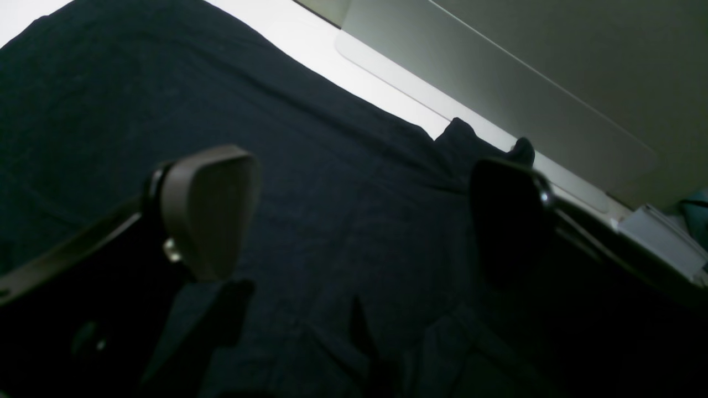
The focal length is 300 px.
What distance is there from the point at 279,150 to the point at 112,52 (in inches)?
6.48

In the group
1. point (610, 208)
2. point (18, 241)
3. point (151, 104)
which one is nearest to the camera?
point (18, 241)

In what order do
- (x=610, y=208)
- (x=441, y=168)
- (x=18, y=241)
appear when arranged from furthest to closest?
1. (x=610, y=208)
2. (x=441, y=168)
3. (x=18, y=241)

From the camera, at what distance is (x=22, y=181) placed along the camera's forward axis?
7.69 inches

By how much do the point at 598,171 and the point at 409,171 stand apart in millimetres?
373

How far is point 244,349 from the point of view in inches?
8.00

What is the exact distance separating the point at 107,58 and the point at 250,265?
0.711 ft

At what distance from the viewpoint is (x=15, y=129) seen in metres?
0.206

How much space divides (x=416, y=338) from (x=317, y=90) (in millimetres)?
261

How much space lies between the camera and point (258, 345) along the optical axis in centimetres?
20.7

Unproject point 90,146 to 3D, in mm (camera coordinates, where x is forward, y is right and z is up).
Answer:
(221, -194, 39)

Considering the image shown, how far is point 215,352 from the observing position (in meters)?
0.197

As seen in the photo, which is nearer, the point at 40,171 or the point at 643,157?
the point at 40,171

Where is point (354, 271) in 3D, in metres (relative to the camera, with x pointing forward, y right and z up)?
(0.258, 0.000, -0.061)

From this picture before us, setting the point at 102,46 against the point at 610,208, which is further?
the point at 610,208

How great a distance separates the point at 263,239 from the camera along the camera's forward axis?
23.8 centimetres

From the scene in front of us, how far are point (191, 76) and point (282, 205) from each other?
0.494 ft

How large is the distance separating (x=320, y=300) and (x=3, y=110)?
0.263 metres

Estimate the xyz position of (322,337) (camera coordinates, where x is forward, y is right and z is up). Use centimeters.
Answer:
(22.5, -2.4, -10.3)

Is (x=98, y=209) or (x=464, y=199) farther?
(x=464, y=199)

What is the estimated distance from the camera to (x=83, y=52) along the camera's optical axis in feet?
0.817

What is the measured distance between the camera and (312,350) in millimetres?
219

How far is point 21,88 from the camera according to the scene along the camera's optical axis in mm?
218
